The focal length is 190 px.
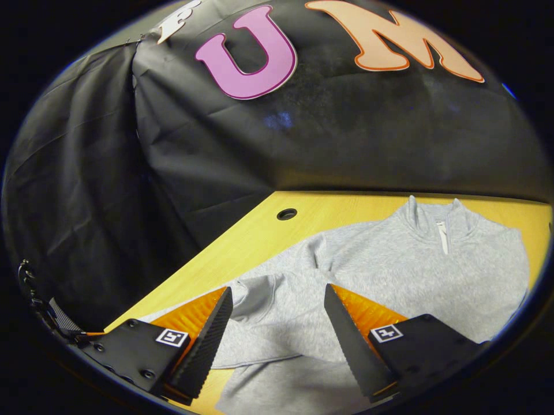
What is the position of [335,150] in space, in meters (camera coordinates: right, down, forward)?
(0.131, -0.146, 0.386)

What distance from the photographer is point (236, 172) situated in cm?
50.6

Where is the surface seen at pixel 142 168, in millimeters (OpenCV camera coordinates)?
(-519, -177, 564)

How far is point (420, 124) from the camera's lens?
25.9 cm

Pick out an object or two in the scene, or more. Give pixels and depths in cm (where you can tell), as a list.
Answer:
- gray sweater [404, 271]: 21.2 cm
- yellow wooden table [231, 253]: 37.7 cm
- black cloth wall [98, 190]

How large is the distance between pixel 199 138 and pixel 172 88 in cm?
25.4

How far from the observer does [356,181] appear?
40.7cm

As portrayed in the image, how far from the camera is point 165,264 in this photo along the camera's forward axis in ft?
2.187

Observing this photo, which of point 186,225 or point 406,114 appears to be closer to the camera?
point 406,114

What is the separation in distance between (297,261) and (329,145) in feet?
0.945

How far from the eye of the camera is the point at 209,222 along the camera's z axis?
0.624m

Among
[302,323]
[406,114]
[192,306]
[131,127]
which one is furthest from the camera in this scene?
[131,127]

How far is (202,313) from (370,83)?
464 millimetres

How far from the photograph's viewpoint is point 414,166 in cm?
31.8

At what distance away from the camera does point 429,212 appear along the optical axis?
257 mm

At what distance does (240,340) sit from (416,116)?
1.727 feet

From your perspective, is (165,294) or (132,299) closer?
(165,294)

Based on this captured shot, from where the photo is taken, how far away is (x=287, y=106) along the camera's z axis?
35.3 cm
